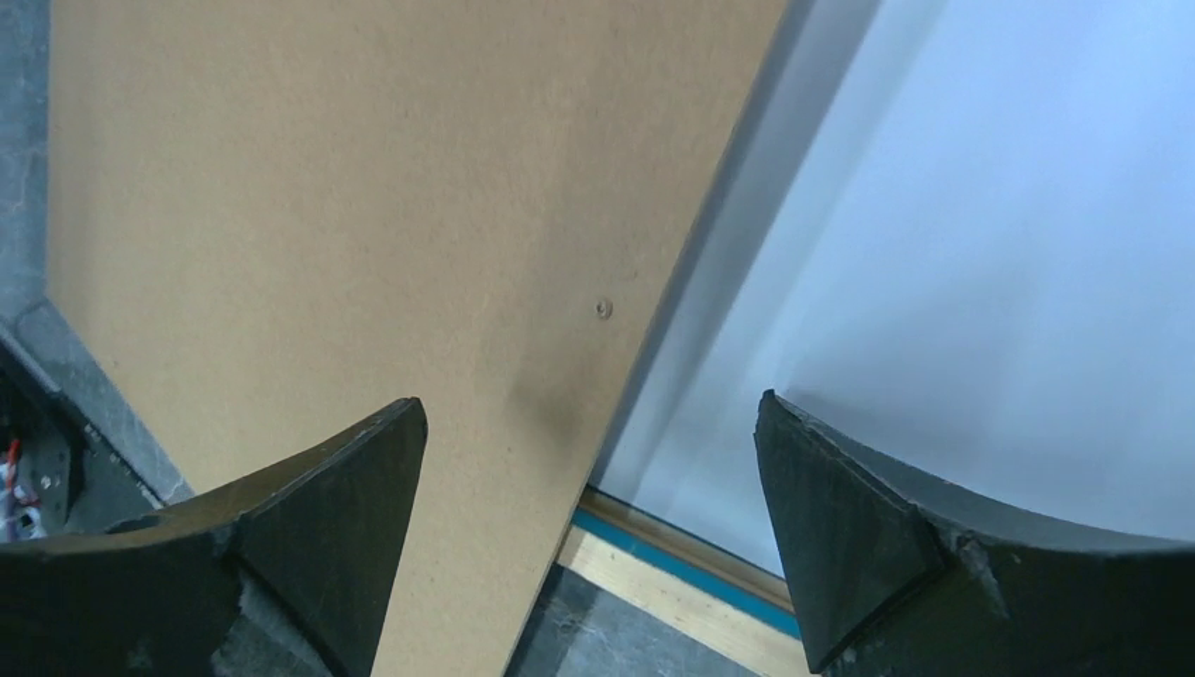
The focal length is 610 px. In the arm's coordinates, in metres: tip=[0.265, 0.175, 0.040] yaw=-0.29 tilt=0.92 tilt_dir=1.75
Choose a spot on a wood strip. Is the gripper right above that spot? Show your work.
Wood strip: at (695, 612)
Going straight down, the gripper lands at: (647, 388)
Gap right in the picture: about 0.021 m
Gap up in the picture: about -0.056 m
Picture right, in the arm's axes = (cos(yaw), sin(yaw)) = (cos(-0.29), sin(-0.29)) = (0.958, -0.286)
Picture up, in the arm's axes = (-sin(yaw), cos(yaw)) = (0.286, 0.958)
Move = gap right * picture right + gap up * picture up = 0.021 * (0.958, -0.286) + (-0.056) * (0.286, 0.958) = (0.004, -0.060) m
New position = tip + move = (0.265, 0.175) + (0.004, -0.060) = (0.269, 0.115) m
Length of the move = sqrt(0.004^2 + (-0.060)^2) = 0.060 m
Lined up (within 0.02 m)? 0.060 >= 0.02, so no
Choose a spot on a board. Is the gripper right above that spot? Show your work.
Board: at (379, 186)
Going straight down, the gripper lands at: (647, 388)
Gap right in the picture: about -0.102 m
Gap up in the picture: about 0.065 m
Picture right, in the arm's axes = (cos(yaw), sin(yaw)) = (cos(-0.29), sin(-0.29)) = (0.958, -0.286)
Picture up, in the arm's axes = (-sin(yaw), cos(yaw)) = (0.286, 0.958)
Move = gap right * picture right + gap up * picture up = -0.102 * (0.958, -0.286) + 0.065 * (0.286, 0.958) = (-0.079, 0.091) m
New position = tip + move = (0.265, 0.175) + (-0.079, 0.091) = (0.186, 0.266) m
Length of the move = sqrt((-0.079)^2 + 0.091^2) = 0.121 m
Lined up (within 0.02 m)? 0.121 >= 0.02, so no
